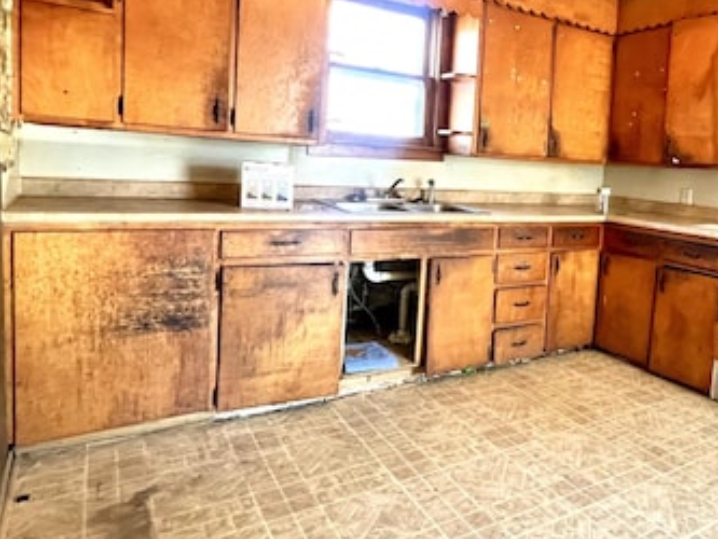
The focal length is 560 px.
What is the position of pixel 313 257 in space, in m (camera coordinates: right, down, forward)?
(-0.17, -0.07, 2.77)

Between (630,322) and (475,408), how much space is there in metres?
1.25

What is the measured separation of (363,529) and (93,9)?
223 centimetres

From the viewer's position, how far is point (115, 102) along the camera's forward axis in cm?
263

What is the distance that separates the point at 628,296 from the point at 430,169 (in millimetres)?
1515

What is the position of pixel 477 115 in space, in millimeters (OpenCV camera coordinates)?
(742, -951, 3275)

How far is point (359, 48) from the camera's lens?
128 inches

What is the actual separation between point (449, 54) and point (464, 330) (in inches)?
67.7

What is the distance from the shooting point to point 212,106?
2.74 metres

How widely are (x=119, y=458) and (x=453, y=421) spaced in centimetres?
134

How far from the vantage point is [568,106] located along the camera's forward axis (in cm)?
351

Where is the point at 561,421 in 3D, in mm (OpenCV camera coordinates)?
(993, 726, 2625)

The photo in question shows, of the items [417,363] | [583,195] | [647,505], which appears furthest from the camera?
[583,195]

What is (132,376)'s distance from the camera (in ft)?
8.57

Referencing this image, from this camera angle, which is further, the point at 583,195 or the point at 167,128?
the point at 583,195

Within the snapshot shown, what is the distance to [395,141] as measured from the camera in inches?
134

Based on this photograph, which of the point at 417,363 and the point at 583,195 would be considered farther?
the point at 583,195

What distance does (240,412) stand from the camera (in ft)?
9.25

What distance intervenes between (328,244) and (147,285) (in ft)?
2.46

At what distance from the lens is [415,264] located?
3213 millimetres

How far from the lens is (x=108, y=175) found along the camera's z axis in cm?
297

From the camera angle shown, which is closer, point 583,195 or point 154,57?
point 154,57

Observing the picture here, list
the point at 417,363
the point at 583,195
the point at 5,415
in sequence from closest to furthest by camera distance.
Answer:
the point at 5,415 < the point at 417,363 < the point at 583,195
